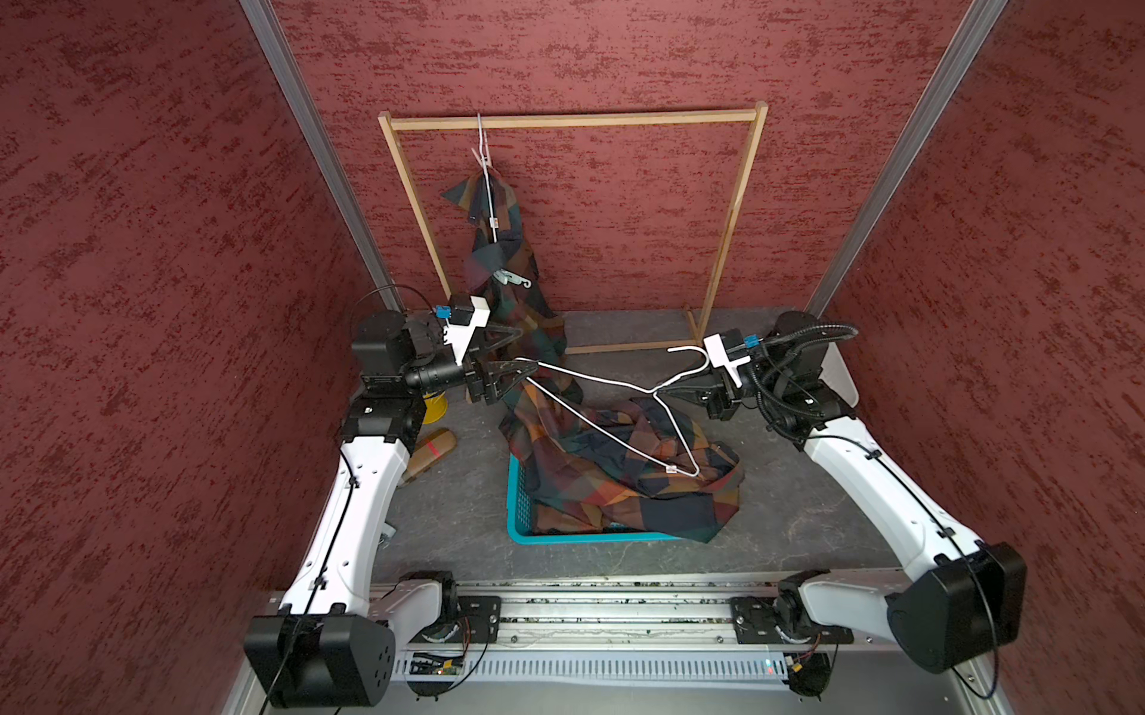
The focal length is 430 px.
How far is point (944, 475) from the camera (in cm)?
81.1
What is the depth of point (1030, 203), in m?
0.660
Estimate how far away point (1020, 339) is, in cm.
67.2
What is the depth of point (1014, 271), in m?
0.678
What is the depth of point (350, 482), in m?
0.459
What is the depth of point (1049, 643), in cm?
62.7
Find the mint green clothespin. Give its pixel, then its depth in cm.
(504, 276), 70.1 cm
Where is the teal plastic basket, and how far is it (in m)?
(521, 510), 0.809 m
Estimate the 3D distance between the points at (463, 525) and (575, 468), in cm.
26.8
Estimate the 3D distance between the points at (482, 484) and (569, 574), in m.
0.257
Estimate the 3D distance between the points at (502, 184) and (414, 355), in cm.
37.8
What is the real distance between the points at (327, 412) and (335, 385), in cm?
6.1
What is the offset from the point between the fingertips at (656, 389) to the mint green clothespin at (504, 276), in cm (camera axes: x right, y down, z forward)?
-23.4, -17.6, 8.3
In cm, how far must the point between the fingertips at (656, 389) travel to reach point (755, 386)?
13.6
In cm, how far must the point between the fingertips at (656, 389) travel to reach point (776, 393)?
15.9
